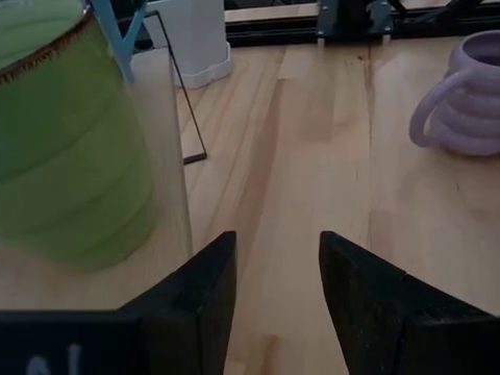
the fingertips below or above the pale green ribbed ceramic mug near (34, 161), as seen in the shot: Below
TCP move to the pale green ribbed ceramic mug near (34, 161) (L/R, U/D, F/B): Left 8.1 cm / up 2.7 cm / forward 0.8 cm
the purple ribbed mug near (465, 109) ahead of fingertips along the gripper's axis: 24.1 cm
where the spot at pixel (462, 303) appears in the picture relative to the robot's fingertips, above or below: Below
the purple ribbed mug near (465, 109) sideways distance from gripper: Right 19.7 cm
